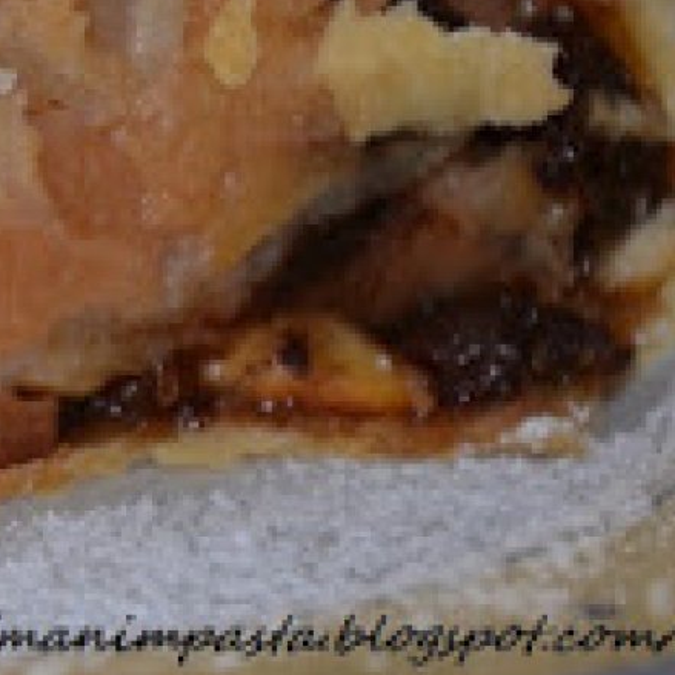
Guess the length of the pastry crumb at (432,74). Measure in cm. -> 1.5cm
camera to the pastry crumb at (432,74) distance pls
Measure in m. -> 0.251m
